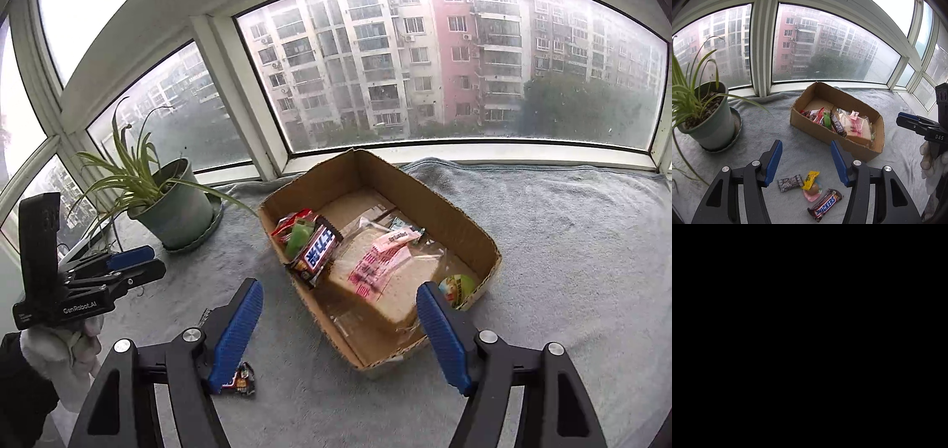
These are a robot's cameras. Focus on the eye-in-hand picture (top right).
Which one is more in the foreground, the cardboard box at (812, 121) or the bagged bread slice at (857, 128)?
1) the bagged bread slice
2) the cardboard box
2) the cardboard box
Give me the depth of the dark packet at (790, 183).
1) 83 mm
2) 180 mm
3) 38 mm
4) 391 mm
2) 180 mm
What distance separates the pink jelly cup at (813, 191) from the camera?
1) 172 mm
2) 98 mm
1) 172 mm
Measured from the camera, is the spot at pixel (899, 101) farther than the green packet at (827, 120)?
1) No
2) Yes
2) Yes
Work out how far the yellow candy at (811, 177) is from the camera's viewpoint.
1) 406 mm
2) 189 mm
2) 189 mm
